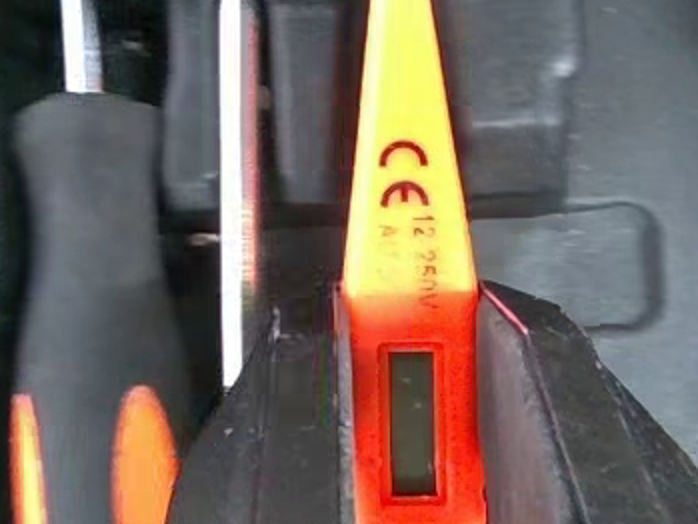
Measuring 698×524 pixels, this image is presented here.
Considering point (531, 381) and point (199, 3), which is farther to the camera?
point (199, 3)

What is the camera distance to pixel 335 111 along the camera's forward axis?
107mm

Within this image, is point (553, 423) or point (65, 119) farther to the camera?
point (65, 119)

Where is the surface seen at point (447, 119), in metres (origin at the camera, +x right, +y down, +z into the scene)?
(0.012, -0.018, 0.100)

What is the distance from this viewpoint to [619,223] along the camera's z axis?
0.400 feet

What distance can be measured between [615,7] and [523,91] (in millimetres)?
32

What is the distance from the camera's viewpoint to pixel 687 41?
12.3 cm

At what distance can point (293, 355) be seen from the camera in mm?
83

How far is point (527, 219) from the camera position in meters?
0.12

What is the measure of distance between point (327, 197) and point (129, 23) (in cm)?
3.7

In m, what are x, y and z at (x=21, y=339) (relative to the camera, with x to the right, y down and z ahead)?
(-0.044, 0.010, 0.105)

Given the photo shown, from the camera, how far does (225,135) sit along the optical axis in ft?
0.35

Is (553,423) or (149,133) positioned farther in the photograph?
(149,133)

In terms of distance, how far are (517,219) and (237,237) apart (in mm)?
43

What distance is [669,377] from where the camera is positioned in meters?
0.12

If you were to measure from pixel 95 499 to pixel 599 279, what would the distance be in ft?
0.26

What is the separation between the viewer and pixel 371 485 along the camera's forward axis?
9.4cm
